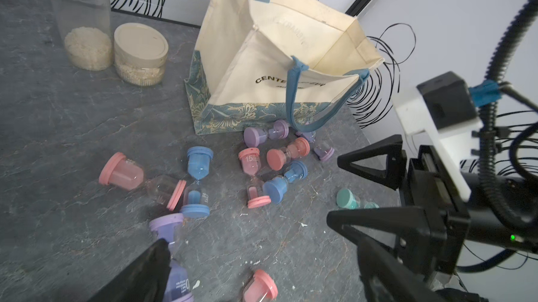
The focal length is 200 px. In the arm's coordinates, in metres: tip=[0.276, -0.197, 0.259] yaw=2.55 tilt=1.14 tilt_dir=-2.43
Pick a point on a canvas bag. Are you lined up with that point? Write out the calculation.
Canvas bag: at (283, 57)
Spot straight below the gripper: (170, 266)
Offset right in the image ~ 0.054 m
Offset up in the image ~ 0.210 m
Image right, in the arm's axes = (cos(yaw), sin(yaw)) = (cos(2.55), sin(2.55)) = (-0.830, 0.558)
Image up, in the arm's axes = (-sin(yaw), cos(yaw)) = (-0.558, -0.830)
Move = offset right * image right + offset up * image up = 0.054 * (-0.830, 0.558) + 0.210 * (-0.558, -0.830) = (-0.162, -0.144) m
Target = tip + move = (0.276, -0.197) + (-0.162, -0.144) = (0.114, -0.341) m
Distance to move = sqrt((-0.162)**2 + (-0.144)**2) = 0.217 m
Lined up (within 0.02 m)? 0.217 >= 0.02, so no
